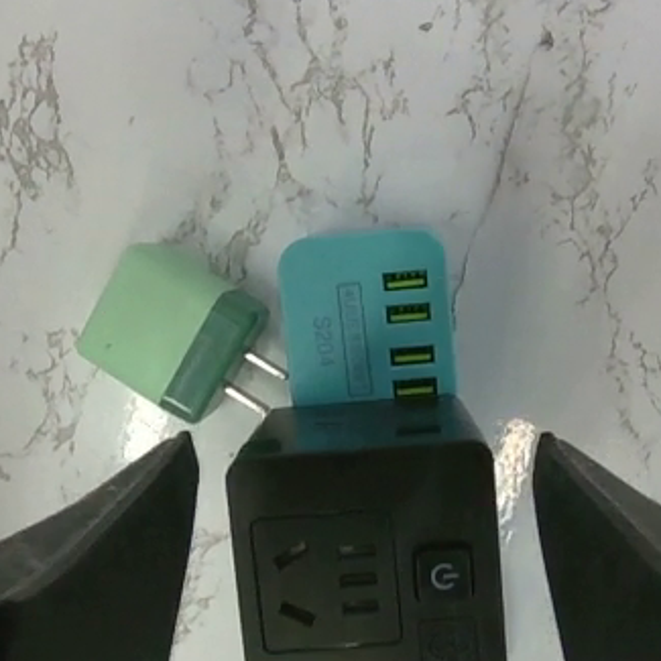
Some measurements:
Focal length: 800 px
[request] Horizontally in the camera view, the space between the green plug adapter @ x=167, y=328 and the black cube socket adapter @ x=363, y=505 lies on which side of the black cube socket adapter @ x=363, y=505, right or left?
A) right
B) left
[reply] B)
[request] To guide a person at the camera from the green plug adapter @ x=167, y=328 to the teal power strip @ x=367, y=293, do I say go left or right?
A) left
B) right
[reply] B)
